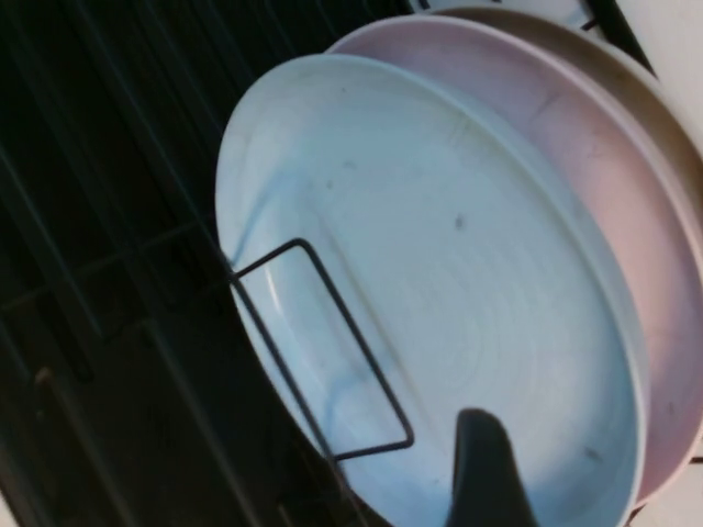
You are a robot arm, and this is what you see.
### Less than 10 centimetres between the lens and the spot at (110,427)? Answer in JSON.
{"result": false}

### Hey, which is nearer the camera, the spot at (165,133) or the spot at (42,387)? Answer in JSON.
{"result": "spot at (42,387)"}

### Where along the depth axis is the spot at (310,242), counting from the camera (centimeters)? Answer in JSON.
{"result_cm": 28.7}

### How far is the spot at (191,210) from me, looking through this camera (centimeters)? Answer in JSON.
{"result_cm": 32.8}

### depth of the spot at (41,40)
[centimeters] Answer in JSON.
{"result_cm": 31.5}

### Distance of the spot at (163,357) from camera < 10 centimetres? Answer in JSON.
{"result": false}

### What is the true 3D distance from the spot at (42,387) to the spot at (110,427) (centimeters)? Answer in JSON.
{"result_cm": 3.3}

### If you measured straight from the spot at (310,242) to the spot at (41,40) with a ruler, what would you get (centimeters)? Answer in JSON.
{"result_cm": 16.2}

